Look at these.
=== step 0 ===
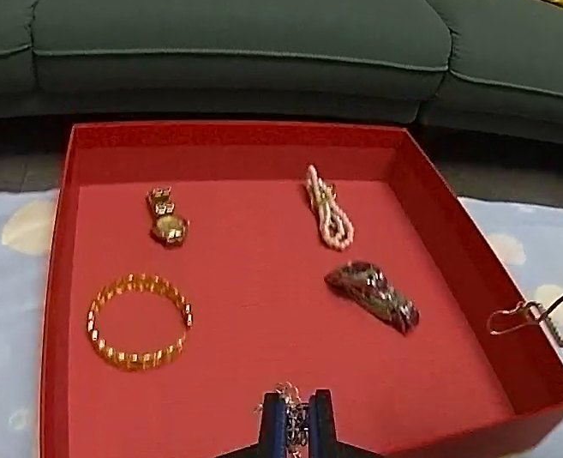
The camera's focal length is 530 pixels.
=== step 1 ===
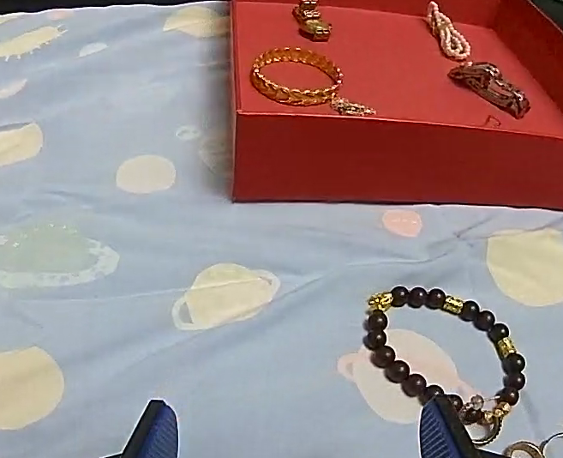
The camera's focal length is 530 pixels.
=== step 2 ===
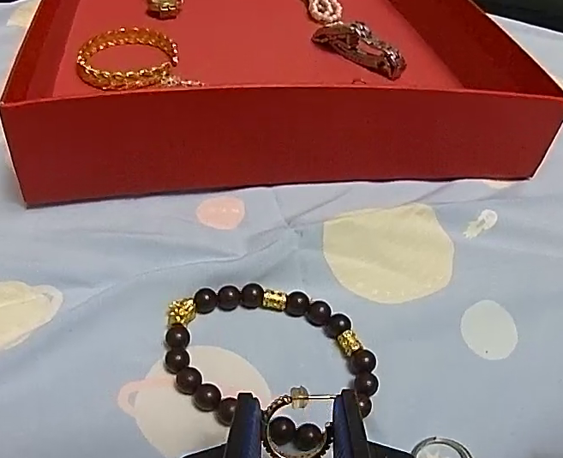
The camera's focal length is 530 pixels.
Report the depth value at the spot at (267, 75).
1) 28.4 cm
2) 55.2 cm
1
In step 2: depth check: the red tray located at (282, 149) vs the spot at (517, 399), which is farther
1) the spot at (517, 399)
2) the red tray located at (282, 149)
2
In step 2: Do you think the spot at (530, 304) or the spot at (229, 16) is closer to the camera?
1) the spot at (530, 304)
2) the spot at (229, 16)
1
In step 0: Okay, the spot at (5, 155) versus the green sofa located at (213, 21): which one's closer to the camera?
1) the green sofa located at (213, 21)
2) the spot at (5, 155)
1
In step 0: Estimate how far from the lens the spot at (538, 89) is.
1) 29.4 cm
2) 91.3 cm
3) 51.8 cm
2
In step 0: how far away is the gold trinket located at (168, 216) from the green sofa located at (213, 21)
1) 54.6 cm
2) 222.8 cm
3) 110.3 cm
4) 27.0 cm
1
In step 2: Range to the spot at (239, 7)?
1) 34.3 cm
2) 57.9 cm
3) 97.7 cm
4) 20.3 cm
1
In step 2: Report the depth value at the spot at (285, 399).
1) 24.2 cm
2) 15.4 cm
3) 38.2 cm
2
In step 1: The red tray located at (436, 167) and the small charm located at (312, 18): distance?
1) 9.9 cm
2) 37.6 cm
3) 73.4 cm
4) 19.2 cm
4
